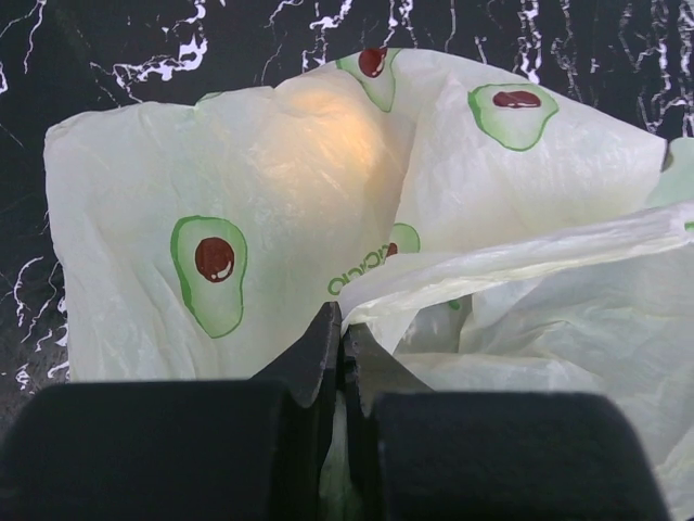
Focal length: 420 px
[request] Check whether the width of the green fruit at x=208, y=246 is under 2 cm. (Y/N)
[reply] N.
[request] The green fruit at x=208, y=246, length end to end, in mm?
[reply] 77 mm.
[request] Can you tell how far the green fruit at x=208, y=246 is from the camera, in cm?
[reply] 27.8 cm.
